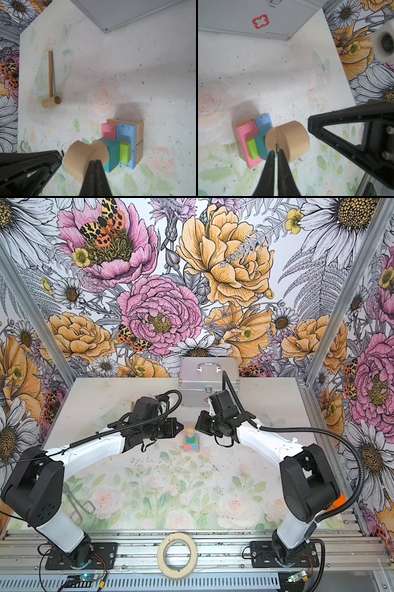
is the green block at (252, 148) further away than 100mm from cam
[a] No
[b] Yes
[b] Yes
Depth-wise, the round tan block at (288, 139) or the silver case at (242, 17): which comes first?
[a] the silver case
[b] the round tan block
[b] the round tan block
Of the two, the surface at (312, 49) and the light blue block at (262, 121), which one is farther back?
[a] the surface at (312, 49)
[b] the light blue block at (262, 121)
[a] the surface at (312, 49)
Depth ordering question: the surface at (213, 117) in front of the surface at (336, 145) relative to the camera?
[a] No
[b] Yes
[a] No
How far from the camera would you say the pink block at (245, 134) is?
[a] 427mm
[b] 261mm
[c] 159mm
[d] 698mm
[c] 159mm
Give the depth of the surface at (339, 180) relative to the camera.
[a] 580mm
[b] 368mm
[c] 234mm
[b] 368mm
Determine whether the surface at (243, 54) or the surface at (365, 66) is closer to the camera.
[a] the surface at (243, 54)
[b] the surface at (365, 66)
[a] the surface at (243, 54)
